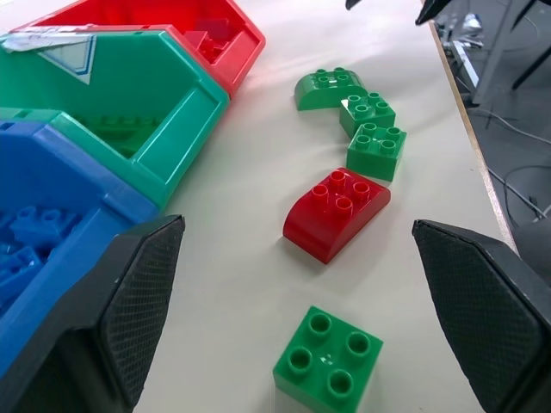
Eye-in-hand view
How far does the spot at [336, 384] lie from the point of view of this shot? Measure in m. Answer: 0.120m
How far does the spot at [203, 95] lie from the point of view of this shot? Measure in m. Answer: 0.243m
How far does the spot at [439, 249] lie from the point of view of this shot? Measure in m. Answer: 0.090m
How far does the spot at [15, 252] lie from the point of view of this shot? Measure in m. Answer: 0.174m
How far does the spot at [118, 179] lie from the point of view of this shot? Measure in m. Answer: 0.168m
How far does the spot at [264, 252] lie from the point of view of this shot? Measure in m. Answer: 0.192m
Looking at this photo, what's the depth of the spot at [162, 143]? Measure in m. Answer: 0.201m
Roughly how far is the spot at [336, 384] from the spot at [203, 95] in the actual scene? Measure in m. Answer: 0.202m
